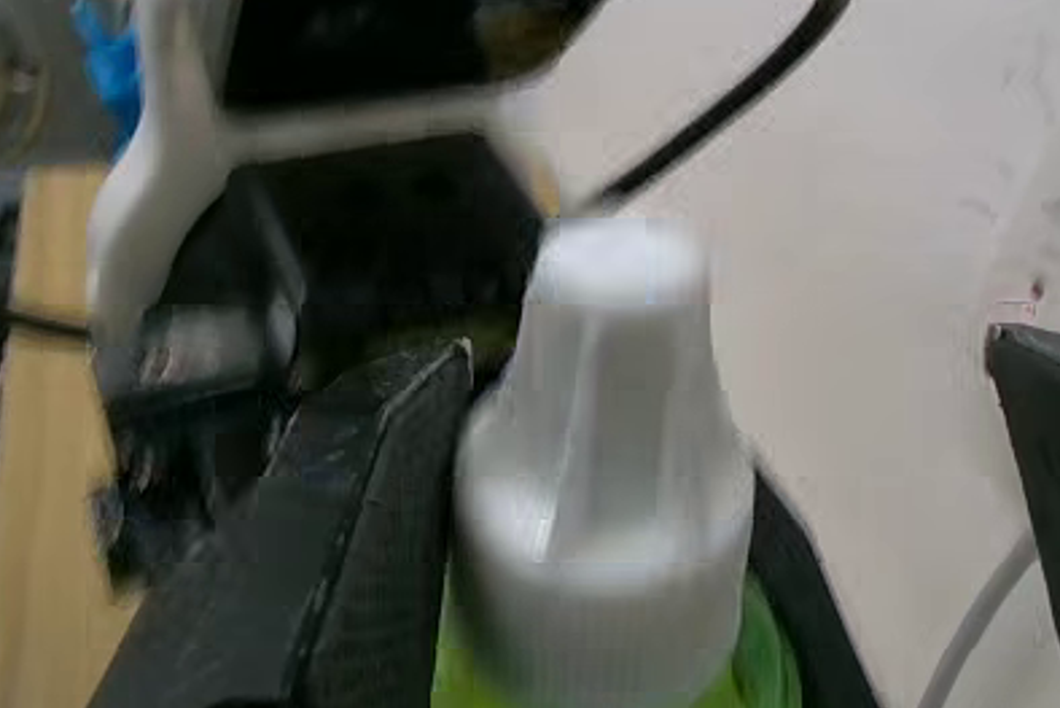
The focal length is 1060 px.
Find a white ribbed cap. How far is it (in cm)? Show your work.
Pixel: (593, 426)
Edge pixels: (454, 468), (752, 487)
Size in the image = sqrt((752 - 454)^2 + (487 - 468)^2) = 299 px
Physical size ≈ 2.5 cm
Depth = focal length * physical size / size in the image = 1060 * 2.5 / 299 = 8.9 cm
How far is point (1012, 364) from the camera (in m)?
0.10
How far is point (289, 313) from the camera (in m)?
0.13
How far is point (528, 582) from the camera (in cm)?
8.4
